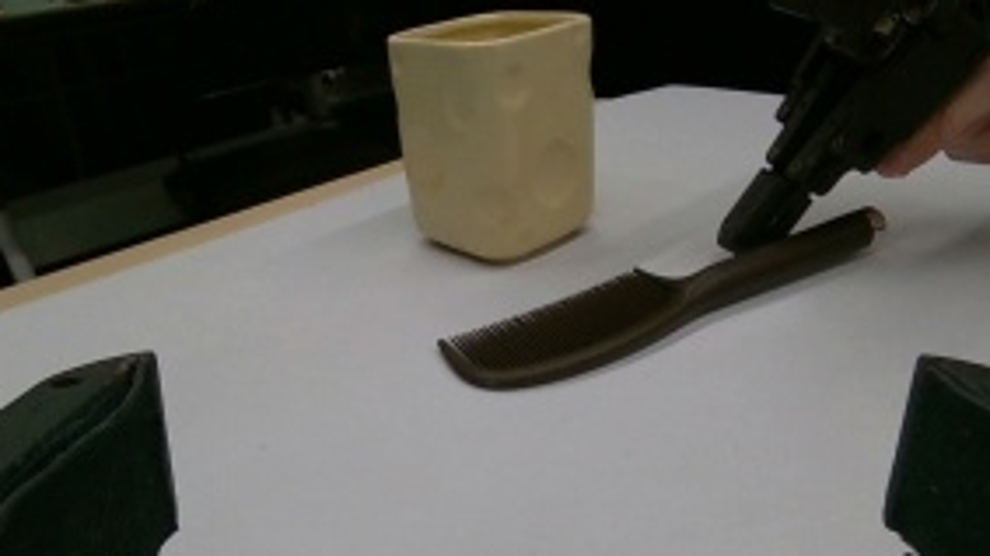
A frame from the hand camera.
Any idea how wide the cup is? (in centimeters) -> 9.9 cm.
